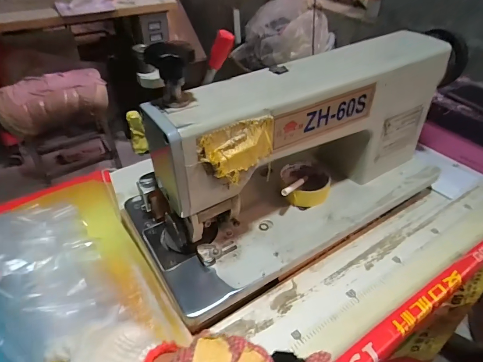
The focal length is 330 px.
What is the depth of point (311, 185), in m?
0.534
